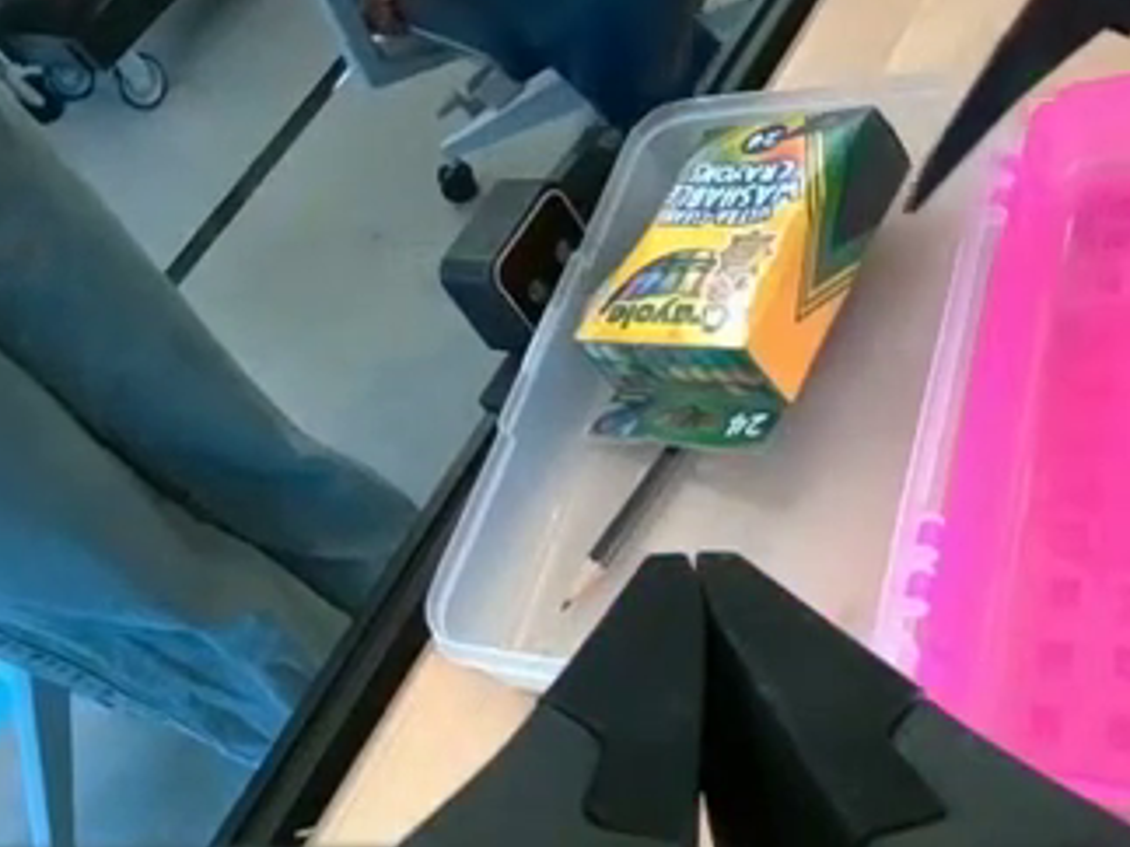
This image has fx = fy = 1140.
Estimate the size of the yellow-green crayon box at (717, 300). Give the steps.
Physical size ≈ 11.1 cm
Opposite edges: (650, 440), (807, 116)
Size in pixels = √((807 − 650)² + (440 − 116)²) = 360 px
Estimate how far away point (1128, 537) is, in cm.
28.4
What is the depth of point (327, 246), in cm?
196.9
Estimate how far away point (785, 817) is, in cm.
7.7
